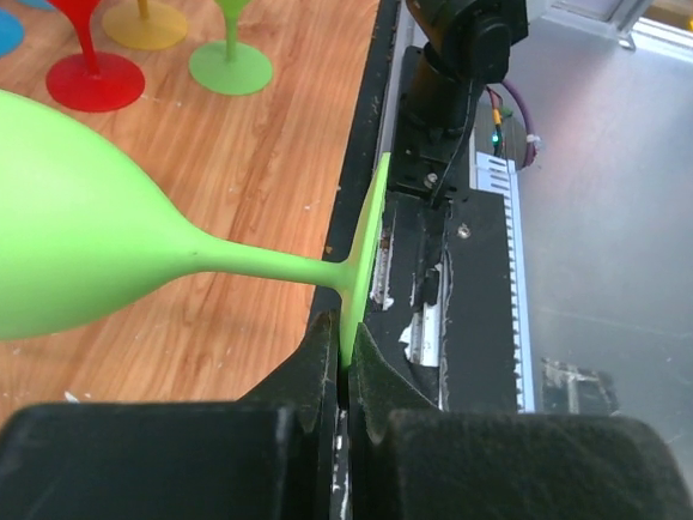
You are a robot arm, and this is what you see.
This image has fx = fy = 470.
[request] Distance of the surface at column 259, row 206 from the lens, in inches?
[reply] Somewhere near 13.9 in.
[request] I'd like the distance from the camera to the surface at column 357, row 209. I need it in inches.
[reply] Around 14.9 in.
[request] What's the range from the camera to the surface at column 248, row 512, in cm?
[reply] Estimated at 3.0 cm.
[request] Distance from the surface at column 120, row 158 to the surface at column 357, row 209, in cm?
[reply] That's roughly 25.3 cm.
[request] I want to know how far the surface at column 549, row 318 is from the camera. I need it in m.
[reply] Maybe 0.351 m.
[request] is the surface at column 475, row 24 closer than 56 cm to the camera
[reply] yes
